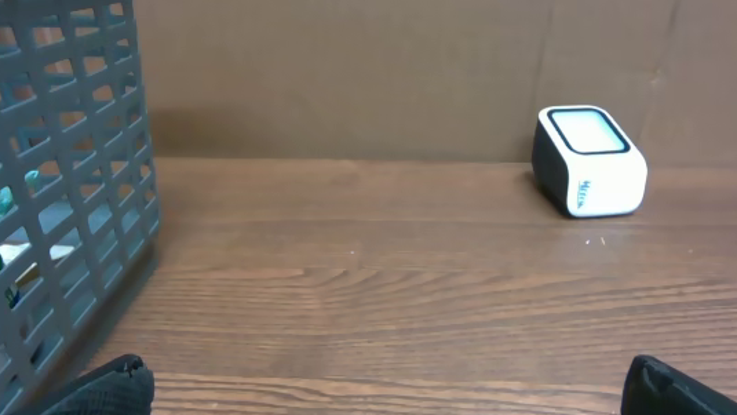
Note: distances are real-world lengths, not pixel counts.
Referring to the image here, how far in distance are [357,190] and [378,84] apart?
0.486ft

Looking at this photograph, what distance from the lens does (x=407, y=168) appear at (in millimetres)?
589

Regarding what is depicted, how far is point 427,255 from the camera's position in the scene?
41.7cm

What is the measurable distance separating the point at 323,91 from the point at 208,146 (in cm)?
18.8

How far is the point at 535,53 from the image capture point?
1.786 ft

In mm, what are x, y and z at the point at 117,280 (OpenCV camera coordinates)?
(-182, 53, 326)

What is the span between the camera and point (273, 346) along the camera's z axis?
322 millimetres

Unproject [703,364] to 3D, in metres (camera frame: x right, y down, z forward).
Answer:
(0.233, 0.109, 0.298)

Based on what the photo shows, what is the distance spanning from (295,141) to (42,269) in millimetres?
409

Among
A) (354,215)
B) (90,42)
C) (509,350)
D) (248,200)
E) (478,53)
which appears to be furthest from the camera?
(478,53)

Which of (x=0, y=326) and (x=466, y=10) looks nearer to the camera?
(x=0, y=326)

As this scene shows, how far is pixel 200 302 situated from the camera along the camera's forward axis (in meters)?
0.365

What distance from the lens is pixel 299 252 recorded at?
1.396 feet

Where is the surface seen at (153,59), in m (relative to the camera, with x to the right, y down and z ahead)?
(-0.280, -0.192, 0.594)

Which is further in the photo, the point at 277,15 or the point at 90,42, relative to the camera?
the point at 277,15

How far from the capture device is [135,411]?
8.9 cm

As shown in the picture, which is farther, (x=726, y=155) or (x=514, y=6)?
(x=726, y=155)

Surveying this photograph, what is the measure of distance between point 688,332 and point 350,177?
383 millimetres

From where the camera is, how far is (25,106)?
227 millimetres

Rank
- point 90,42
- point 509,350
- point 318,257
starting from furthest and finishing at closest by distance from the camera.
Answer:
point 318,257 > point 509,350 > point 90,42

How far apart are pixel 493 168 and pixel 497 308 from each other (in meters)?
0.274

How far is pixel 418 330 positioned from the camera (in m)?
0.333

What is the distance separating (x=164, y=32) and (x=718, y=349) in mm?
660
